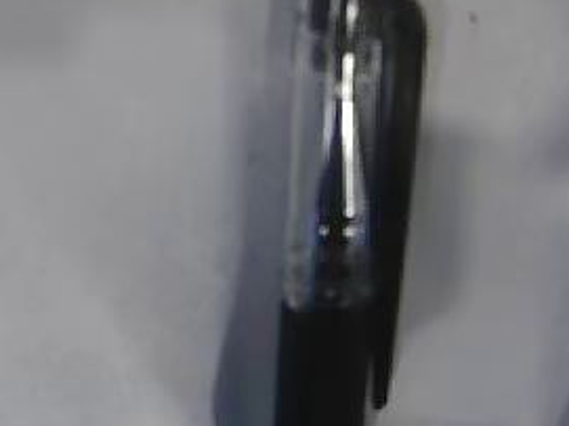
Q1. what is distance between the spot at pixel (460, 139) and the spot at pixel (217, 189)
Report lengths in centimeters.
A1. 2.8cm.

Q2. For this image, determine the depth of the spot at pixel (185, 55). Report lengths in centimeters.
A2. 11.3cm.

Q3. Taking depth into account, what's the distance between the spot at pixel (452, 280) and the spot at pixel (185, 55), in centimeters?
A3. 3.8cm.

